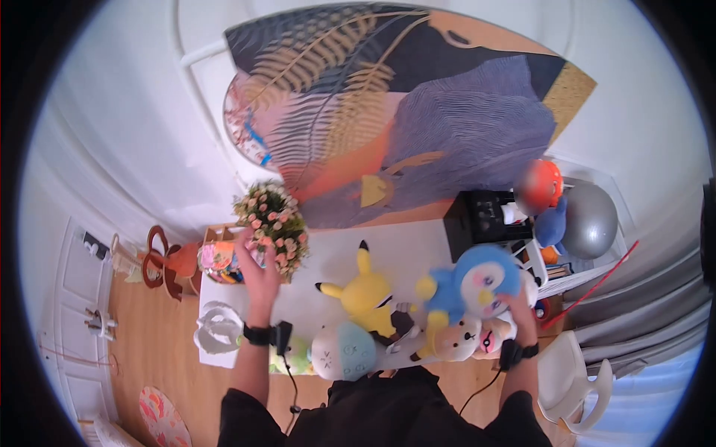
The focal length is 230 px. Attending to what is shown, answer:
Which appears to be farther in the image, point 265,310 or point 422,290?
point 422,290

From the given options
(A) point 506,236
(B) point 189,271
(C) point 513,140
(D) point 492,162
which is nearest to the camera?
(C) point 513,140

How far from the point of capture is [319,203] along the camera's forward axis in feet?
2.319

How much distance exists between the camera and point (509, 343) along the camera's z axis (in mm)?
364

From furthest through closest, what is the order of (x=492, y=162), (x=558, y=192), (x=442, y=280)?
(x=558, y=192) → (x=492, y=162) → (x=442, y=280)

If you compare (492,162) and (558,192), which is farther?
(558,192)

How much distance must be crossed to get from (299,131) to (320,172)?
15.3cm

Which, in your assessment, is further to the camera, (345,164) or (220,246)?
(220,246)

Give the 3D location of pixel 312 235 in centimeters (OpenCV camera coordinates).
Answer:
(-20.3, -0.1, 80.9)

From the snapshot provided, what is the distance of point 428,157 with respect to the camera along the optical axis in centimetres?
56.0

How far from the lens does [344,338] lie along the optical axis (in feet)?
2.094

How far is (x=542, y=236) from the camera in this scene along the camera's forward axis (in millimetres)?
792

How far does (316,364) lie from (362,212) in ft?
1.792

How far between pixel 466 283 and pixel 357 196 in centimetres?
43.4

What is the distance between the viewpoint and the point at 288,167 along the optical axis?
522mm

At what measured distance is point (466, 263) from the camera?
0.414 metres

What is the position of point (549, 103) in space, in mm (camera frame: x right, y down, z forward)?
(442, -324, 362)

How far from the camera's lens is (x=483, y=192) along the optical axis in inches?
30.15

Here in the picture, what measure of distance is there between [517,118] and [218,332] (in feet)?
3.641

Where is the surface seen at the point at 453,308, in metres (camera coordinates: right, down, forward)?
(0.178, 0.155, 0.449)

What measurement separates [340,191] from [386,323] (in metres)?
0.421

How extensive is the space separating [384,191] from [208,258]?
64.3 centimetres

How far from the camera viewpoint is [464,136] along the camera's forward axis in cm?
49.1
